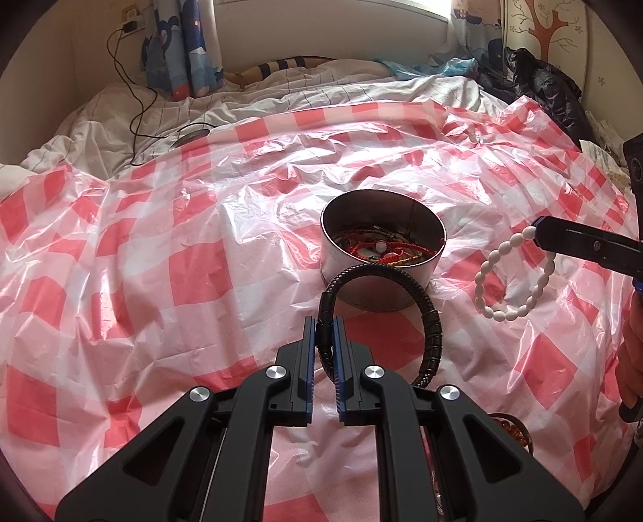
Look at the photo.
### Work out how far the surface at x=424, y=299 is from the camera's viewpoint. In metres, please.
0.134 metres

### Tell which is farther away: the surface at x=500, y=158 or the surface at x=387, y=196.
the surface at x=500, y=158

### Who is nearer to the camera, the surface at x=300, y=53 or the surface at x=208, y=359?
the surface at x=208, y=359

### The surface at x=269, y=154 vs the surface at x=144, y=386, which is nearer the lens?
the surface at x=144, y=386

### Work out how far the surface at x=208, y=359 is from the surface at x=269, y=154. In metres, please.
0.294 metres

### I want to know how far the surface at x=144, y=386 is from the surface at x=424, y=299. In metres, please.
0.209 metres

